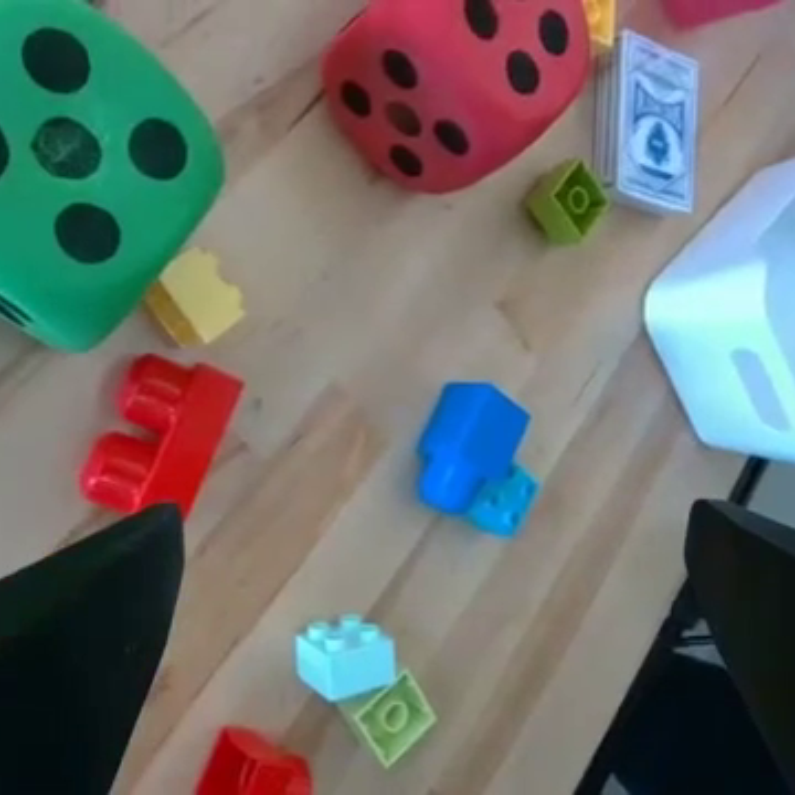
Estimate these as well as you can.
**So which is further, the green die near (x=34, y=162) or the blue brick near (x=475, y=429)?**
the blue brick

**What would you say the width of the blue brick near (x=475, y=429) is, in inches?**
1.7 inches

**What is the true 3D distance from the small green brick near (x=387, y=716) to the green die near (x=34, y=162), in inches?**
10.4 inches

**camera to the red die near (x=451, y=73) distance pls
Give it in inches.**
10.3 inches

